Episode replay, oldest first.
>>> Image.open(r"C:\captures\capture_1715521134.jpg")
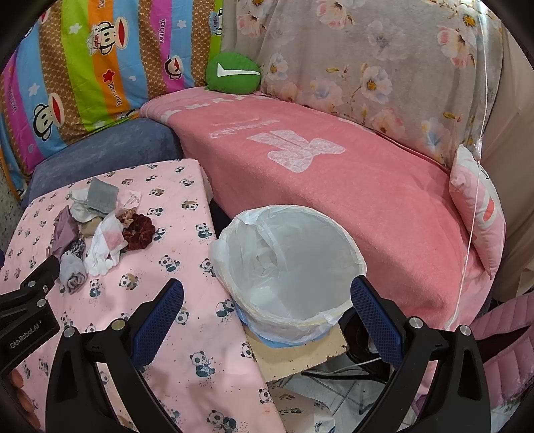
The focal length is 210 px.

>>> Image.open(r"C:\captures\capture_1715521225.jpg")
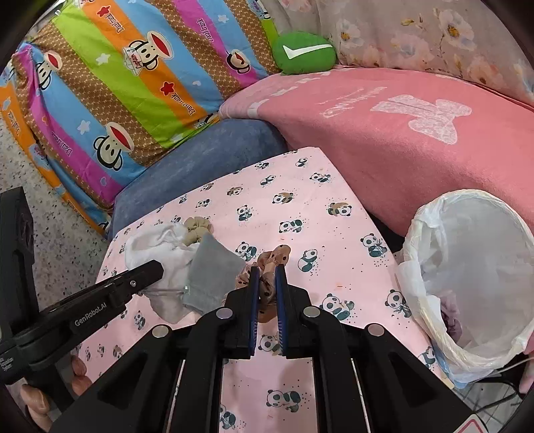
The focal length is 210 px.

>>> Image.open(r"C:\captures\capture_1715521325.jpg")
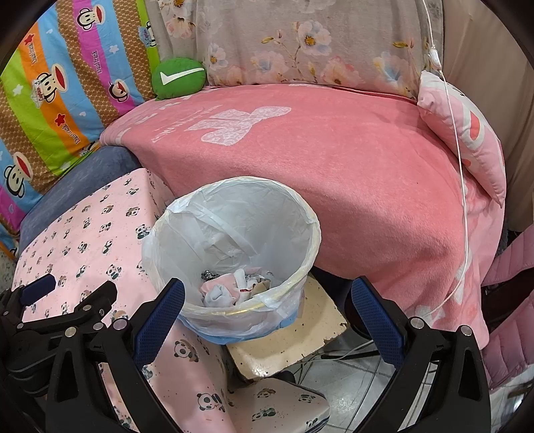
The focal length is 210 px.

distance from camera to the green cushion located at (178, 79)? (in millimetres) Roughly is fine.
926

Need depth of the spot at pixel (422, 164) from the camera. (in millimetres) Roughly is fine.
314

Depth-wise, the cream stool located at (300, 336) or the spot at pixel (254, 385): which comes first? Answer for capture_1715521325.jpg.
spot at pixel (254, 385)

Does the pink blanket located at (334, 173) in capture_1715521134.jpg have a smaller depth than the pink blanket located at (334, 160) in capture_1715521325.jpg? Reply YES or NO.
NO

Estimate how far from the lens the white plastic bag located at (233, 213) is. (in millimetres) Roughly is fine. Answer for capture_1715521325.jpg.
403

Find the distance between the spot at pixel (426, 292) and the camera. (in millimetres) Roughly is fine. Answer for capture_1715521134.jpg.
295

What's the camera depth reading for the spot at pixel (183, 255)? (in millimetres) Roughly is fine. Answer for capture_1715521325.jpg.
351

